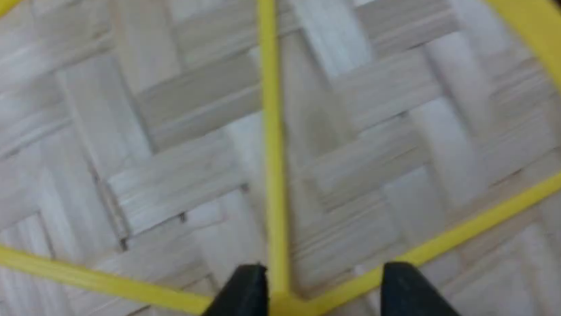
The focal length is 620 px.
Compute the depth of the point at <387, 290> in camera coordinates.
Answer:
Maybe 10.9 cm.
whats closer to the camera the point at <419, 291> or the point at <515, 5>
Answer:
That would be the point at <419, 291>.
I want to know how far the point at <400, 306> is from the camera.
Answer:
Somewhere near 9.9 cm.
